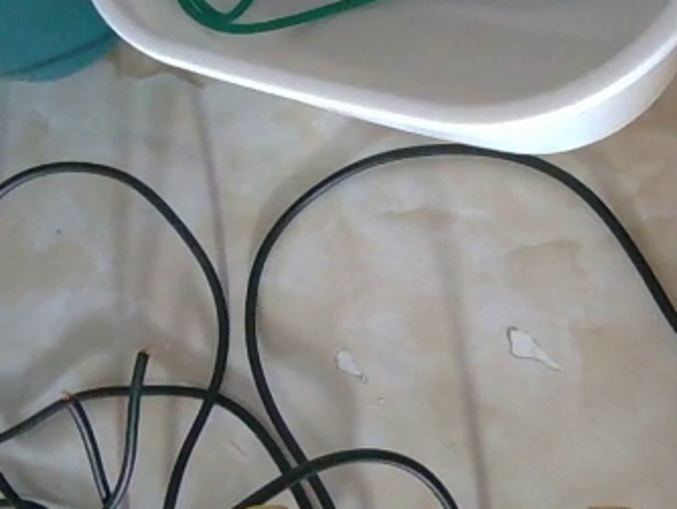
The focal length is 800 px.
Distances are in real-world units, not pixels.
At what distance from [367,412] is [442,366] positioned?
0.026 meters

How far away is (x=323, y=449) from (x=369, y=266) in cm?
5.4

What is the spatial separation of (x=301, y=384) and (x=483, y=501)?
0.063m

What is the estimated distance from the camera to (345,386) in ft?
0.756

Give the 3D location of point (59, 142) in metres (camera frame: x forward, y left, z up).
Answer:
(0.290, 0.096, 0.039)

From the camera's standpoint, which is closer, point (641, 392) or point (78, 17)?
point (641, 392)

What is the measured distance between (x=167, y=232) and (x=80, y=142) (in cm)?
5.1

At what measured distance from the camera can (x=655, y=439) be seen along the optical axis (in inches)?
7.58

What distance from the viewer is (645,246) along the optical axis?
0.200 meters

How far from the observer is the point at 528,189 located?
216 mm

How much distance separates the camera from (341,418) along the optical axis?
0.229 meters

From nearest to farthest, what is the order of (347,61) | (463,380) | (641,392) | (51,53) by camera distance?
(641,392) → (463,380) → (347,61) → (51,53)

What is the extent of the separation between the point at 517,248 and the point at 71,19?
0.501 feet

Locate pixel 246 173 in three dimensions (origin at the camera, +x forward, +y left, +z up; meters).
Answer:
(0.256, 0.028, 0.025)

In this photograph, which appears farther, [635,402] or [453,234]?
[453,234]

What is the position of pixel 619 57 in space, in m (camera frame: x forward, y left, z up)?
(0.145, -0.053, 0.037)

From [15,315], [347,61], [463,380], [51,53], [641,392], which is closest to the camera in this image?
[641,392]

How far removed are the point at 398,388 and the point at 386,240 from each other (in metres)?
0.042

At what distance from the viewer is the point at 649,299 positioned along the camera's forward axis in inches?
7.80

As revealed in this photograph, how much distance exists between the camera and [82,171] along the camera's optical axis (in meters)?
0.284

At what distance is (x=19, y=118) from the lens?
0.300m

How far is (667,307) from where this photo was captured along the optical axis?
0.636 feet

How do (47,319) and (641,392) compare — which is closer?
(641,392)
